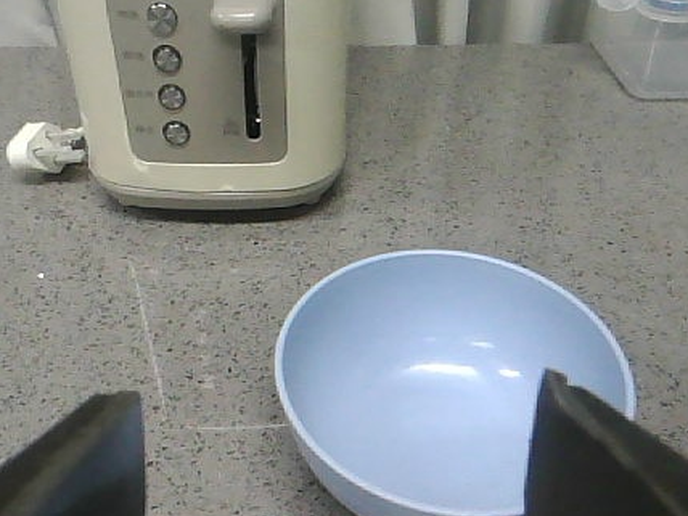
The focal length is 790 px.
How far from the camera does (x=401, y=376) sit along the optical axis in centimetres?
35.5

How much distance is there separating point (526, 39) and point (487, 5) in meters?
0.044

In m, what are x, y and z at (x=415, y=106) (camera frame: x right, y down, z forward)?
(0.052, -0.111, 0.578)

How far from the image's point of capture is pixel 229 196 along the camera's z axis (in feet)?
1.439

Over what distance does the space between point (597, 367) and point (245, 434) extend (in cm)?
14.9

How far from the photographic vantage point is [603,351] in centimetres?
31.1

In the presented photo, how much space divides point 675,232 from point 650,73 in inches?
6.45

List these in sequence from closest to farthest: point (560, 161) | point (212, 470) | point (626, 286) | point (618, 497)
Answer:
point (618, 497), point (212, 470), point (626, 286), point (560, 161)

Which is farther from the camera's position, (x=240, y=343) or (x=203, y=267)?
(x=203, y=267)

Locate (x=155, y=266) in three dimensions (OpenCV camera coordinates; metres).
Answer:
(-0.103, 0.004, 0.427)

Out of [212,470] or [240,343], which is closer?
[212,470]

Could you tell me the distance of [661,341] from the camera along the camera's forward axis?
389mm

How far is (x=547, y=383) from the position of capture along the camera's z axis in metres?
0.108

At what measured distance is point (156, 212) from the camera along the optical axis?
18.38 inches

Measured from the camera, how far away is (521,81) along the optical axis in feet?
2.012

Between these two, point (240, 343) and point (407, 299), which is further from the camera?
point (240, 343)

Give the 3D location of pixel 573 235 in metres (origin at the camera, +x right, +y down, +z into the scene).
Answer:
(0.132, -0.013, 0.456)

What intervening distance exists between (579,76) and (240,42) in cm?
33.6

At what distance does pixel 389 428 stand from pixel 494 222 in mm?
173

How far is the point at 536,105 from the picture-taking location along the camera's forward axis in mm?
580

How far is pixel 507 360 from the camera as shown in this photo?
35.3cm

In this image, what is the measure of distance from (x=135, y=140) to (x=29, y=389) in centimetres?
13.9

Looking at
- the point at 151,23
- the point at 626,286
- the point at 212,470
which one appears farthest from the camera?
the point at 626,286
